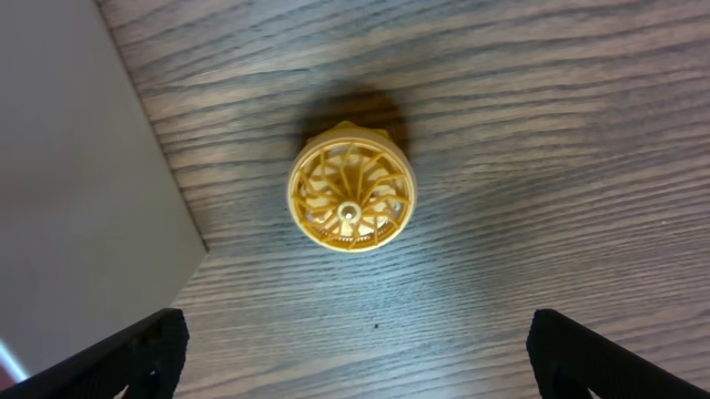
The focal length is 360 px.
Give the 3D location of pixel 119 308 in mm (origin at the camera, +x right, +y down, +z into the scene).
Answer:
(-78, 37, 119)

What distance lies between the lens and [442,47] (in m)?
0.140

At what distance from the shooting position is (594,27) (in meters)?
0.135

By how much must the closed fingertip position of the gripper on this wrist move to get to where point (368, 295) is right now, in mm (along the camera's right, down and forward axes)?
(9, 17, 96)

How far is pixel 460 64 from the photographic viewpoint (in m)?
0.143

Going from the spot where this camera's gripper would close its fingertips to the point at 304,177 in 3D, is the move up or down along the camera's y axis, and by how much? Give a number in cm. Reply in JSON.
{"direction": "up", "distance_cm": 4.3}

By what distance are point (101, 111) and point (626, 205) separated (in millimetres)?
222

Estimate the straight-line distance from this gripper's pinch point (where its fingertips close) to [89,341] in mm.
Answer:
79

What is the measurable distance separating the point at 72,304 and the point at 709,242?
0.259m

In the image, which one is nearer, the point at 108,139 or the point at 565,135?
the point at 108,139

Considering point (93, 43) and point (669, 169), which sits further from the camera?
point (669, 169)

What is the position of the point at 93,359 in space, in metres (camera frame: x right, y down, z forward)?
(-0.047, 0.030, 0.066)

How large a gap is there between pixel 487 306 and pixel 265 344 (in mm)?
126

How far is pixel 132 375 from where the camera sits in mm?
74

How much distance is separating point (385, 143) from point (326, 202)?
0.106 ft

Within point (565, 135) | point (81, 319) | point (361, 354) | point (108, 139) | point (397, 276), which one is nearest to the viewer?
point (81, 319)

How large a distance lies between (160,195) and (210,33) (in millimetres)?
70

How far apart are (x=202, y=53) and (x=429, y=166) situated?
10.6 cm

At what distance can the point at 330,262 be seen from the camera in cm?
18.3

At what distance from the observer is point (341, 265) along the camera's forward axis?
0.603 feet

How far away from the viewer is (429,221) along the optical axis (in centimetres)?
17.1

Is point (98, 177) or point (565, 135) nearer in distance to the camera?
point (98, 177)

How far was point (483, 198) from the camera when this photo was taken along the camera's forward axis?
0.542ft

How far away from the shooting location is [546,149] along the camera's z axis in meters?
0.155

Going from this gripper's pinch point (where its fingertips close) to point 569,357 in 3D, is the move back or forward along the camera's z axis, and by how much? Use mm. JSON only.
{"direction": "back", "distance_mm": 18}

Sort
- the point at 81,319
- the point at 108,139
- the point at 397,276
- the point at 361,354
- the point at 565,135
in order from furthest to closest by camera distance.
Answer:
the point at 361,354 > the point at 397,276 > the point at 565,135 > the point at 108,139 > the point at 81,319

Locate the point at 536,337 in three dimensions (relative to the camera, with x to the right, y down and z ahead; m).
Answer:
(0.047, 0.036, 0.091)
